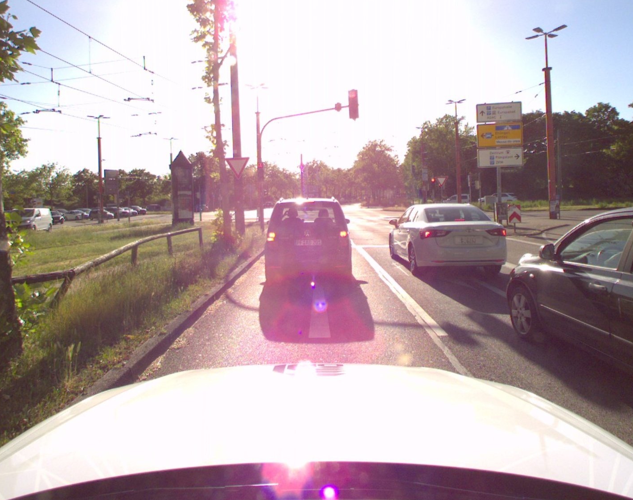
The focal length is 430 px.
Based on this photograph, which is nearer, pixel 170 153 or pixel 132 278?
pixel 132 278

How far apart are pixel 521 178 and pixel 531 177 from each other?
140cm

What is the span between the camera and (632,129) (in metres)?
62.7

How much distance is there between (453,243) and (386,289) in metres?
1.77

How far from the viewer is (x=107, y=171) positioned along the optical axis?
5252 centimetres

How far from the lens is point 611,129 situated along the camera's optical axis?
6291 cm

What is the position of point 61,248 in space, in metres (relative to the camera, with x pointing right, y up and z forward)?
(-9.62, 0.06, 16.02)

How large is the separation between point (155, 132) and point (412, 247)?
1733 cm

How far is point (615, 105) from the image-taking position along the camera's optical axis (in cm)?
6440

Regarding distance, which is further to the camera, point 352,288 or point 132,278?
point 352,288

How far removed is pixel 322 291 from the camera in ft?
24.8

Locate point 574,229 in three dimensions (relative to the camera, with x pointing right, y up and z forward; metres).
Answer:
(2.46, 0.20, 4.23)

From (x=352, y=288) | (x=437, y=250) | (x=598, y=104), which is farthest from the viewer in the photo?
(x=598, y=104)

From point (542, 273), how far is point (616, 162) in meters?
74.2

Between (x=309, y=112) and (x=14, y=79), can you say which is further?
(x=309, y=112)

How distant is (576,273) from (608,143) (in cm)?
6837

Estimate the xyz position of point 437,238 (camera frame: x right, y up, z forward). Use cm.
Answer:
(229, 23, 839)

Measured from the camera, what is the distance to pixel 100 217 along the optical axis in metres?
50.2

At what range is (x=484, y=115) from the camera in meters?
21.9

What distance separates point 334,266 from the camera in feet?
26.1

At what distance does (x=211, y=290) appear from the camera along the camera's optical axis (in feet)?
23.0

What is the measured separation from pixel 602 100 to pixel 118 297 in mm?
81046

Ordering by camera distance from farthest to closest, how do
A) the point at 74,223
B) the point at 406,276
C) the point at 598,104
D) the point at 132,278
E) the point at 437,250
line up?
the point at 598,104
the point at 74,223
the point at 406,276
the point at 437,250
the point at 132,278
